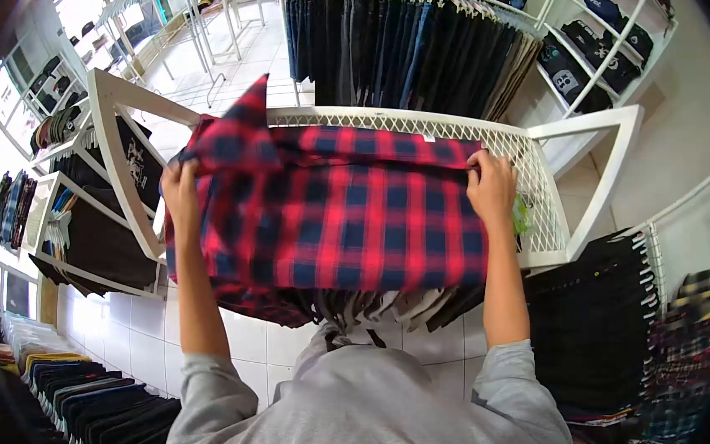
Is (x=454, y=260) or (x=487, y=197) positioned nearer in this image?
(x=487, y=197)

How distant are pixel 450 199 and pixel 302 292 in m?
0.411

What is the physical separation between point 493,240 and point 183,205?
0.483 metres

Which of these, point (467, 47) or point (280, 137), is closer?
point (280, 137)

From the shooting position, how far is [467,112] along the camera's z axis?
148.6 centimetres

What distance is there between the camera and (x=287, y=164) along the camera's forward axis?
48.9 cm

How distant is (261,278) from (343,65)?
131.4cm

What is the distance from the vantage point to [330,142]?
1.602 ft

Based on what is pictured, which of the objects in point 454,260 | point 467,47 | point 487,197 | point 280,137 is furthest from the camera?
point 467,47

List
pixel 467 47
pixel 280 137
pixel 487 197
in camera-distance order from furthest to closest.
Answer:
pixel 467 47, pixel 280 137, pixel 487 197

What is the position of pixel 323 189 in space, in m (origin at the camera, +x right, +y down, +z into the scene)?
(-0.059, -0.061, 0.485)

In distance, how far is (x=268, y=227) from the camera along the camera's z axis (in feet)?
1.460

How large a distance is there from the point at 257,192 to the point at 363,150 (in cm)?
21.9

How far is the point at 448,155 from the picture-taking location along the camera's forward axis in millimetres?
463

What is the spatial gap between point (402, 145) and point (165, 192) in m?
0.424

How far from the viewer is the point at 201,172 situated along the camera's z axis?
0.345m

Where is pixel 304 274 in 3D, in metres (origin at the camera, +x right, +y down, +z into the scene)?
(-0.089, 0.092, 0.441)

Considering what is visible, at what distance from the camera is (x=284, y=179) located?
48.3 centimetres

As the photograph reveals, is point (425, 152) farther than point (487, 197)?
Yes

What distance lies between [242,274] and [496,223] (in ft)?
1.480

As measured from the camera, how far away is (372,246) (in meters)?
0.453

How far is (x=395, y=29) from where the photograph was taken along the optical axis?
3.453 ft

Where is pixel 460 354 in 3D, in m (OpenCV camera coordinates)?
(0.614, 0.781, 1.282)
